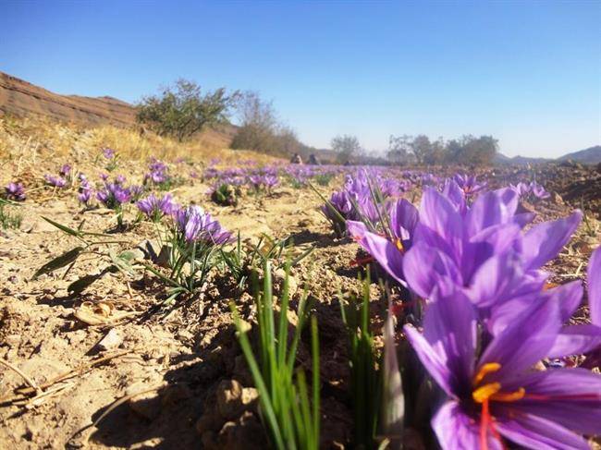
Q: Let me know the depth of the flower petal at x=453, y=334. Answer in metres. Digits only.
A: 0.158
Q: Please estimate how far the purple crocus flower at x=483, y=246 lies from the flower petal at x=453, y=334. Answer in metres. Digits only.
A: 0.035
Q: I'm about to grab the flower petal at x=453, y=334. How wide is it, in metres? Digits only.
A: 0.018
Q: depth from camera for the purple crocus flower at x=483, y=246
Answer in metres. Digits only.
A: 0.169
